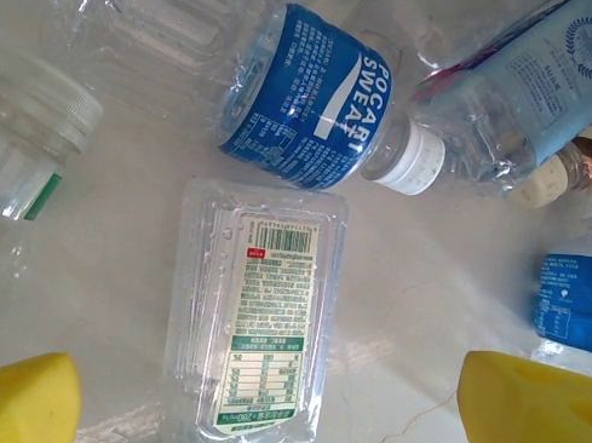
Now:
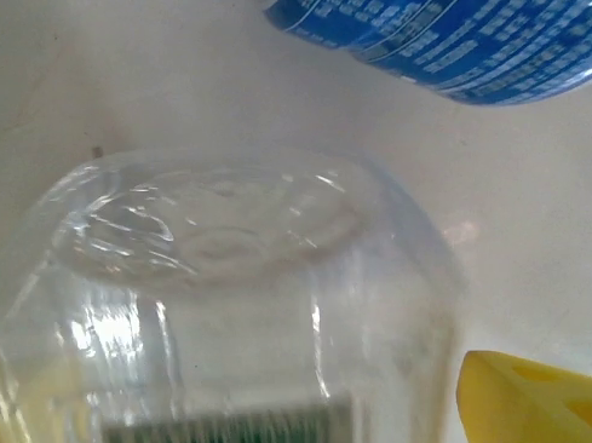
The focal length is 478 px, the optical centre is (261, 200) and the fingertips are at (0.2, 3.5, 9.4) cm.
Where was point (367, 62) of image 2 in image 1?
[261, 168]
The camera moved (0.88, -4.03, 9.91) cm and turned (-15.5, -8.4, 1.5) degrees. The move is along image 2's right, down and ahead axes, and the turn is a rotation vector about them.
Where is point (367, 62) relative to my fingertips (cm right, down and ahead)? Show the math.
In image 1: (261, 168)
Lens distortion: small
Corrected for the turn = (261, 168) rotated by (15.5, 8.4, -1.5) degrees = (331, 30)
Parallax in x = 331 - 367 = -36 px
Pixels from centre = 331 - 261 = 70 px
Depth = (focal length * move right - pixels from centre * move ahead) / parallax = (478 * 0.88 - 70 * 9.91) / (-36) = (420.64 - 693.7) / (-36) = -273.06 / (-36) = 7.6 cm
Right of the camera = (x - centre x) * depth / focal length = (367 - 261) * 7.6 / 478 = 1.7 cm
Down from the camera = (y - centre y) * depth / focal length = (62 - 200) * 7.6 / 478 = -2.2 cm
From the fingertips = (right, down, depth) - fingertips = (1.7, -2.2, 7.6) - (0.2, 3.5, 9.4) = (1.5, -5.7, -1.8) cm
Between the fingers? no
